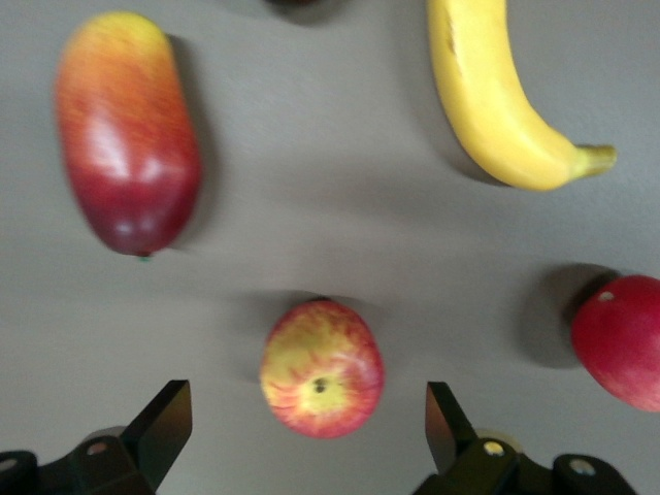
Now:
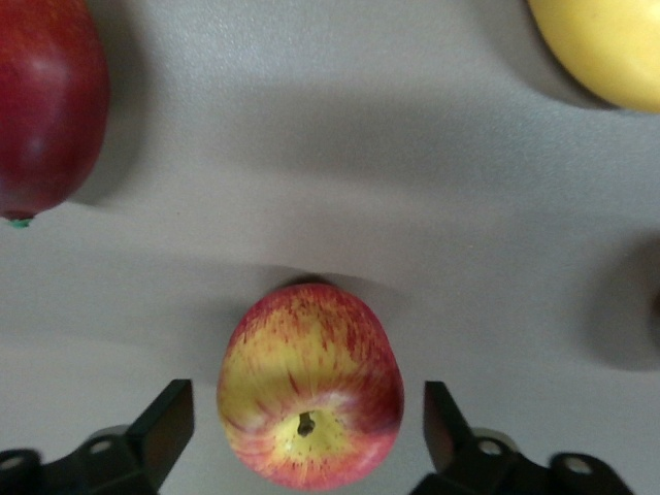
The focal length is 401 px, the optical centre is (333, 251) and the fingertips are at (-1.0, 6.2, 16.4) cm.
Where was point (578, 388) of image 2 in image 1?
[516, 382]
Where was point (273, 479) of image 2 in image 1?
[297, 427]
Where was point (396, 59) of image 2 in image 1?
[376, 142]
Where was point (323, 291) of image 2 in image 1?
[329, 305]
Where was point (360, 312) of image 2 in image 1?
[353, 317]
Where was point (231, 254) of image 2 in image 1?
[268, 281]
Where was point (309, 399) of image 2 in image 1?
[323, 366]
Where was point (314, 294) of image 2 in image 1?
[324, 306]
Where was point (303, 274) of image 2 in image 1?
[316, 296]
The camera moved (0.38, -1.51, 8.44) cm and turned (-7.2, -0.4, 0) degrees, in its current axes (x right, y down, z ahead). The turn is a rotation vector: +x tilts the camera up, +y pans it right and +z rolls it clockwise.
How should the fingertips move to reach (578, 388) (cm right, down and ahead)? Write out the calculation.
Same point in image 1: (516, 382)
Lens distortion: small
Without the rotation = (516, 382) rotated by (7.2, 0.4, 0) degrees = (513, 328)
Disparity in x = 513 - 578 = -65 px
Pixels from centre = 513 - 333 = 180 px
Depth = (focal length · move right - pixels from centre · move ahead) / disparity = (401 · 0.38 - 180 · 8.44) / (-65) = (152.38 - 1519.2) / (-65) = -1366.82 / (-65) = 21.0 cm
Right of the camera = (x - centre x) · depth / focal length = (578 - 333) · 21.0 / 401 = 12.8 cm
Down from the camera = (y - centre y) · depth / focal length = (388 - 251) · 21.0 / 401 = 7.2 cm
Offset = (right, down, depth) - fingertips = (12.8, 7.2, 21.0) - (-1.0, 6.2, 16.4) = (13.8, 1.0, 4.6) cm
Is that point where the fingertips would close? no
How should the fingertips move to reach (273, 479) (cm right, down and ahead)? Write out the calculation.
Same point in image 1: (297, 427)
Lens distortion: small
Without the rotation = (297, 427) rotated by (7.2, 0.4, 0) degrees = (301, 370)
Disparity in y = 370 - 479 = -109 px
Pixels from centre = 370 - 251 = 119 px
Depth = (focal length · move down - pixels from centre · move ahead) / disparity = (401 · (-1.51) - 119 · 8.44) / (-109) = (-605.51 - 1004.36) / (-109) = -1609.87 / (-109) = 14.8 cm
Right of the camera = (x - centre x) · depth / focal length = (273 - 333) · 14.8 / 401 = -2.2 cm
Down from the camera = (y - centre y) · depth / focal length = (479 - 251) · 14.8 / 401 = 8.4 cm
Offset = (right, down, depth) - fingertips = (-2.2, 8.4, 14.8) - (-1.0, 6.2, 16.4) = (-1.2, 2.2, -1.6) cm
Is that point where the fingertips would close? no
